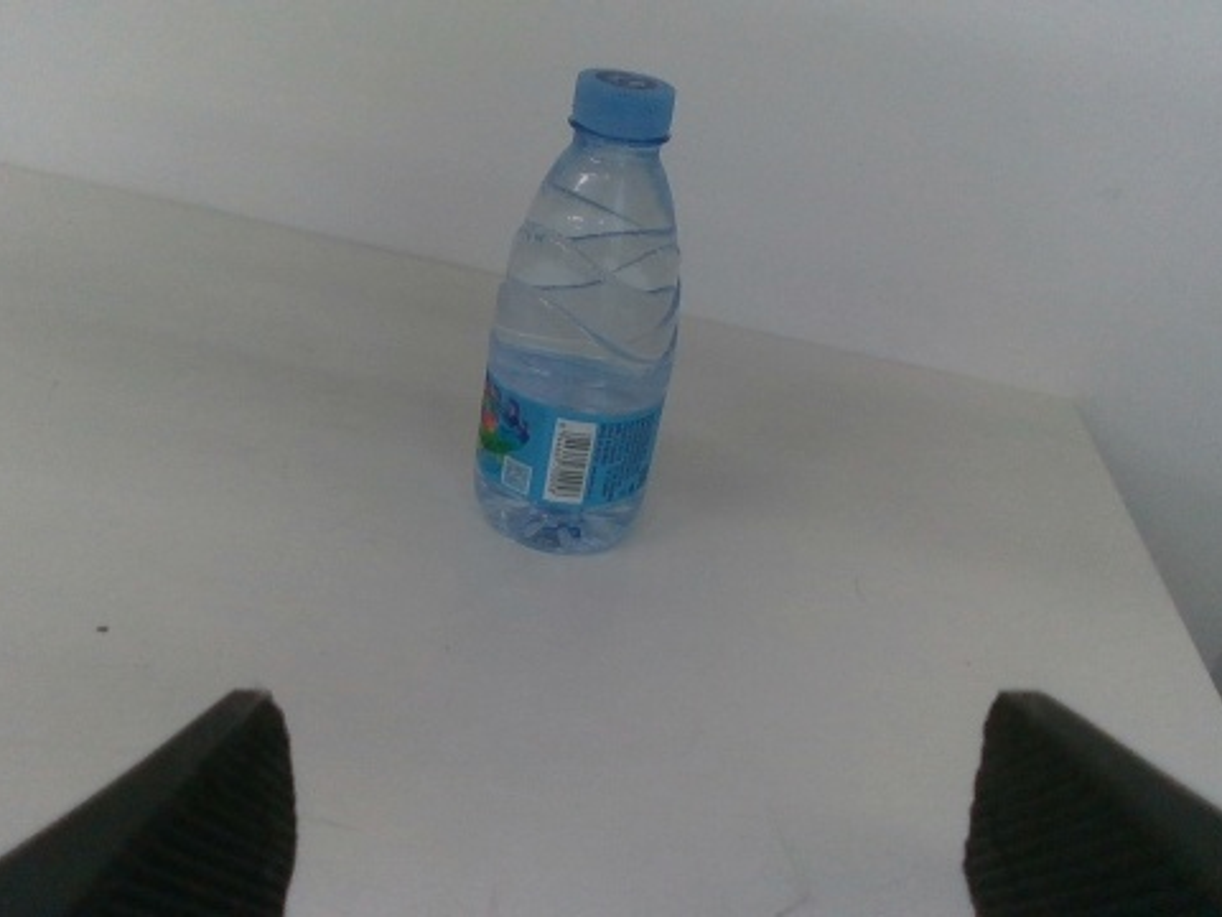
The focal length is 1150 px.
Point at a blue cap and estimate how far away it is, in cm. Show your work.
Position in the image: (622, 100)
Edges: (573, 97), (671, 114)
Apparent size = sqrt((671 - 573)^2 + (114 - 97)^2) = 99 px
Actual size: about 3.1 cm
Depth = focal length * actual size / apparent size = 1150 * 3.1 / 99 = 36.0 cm
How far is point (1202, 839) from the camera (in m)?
0.09
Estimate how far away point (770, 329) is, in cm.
63.8
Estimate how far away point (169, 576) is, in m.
0.37
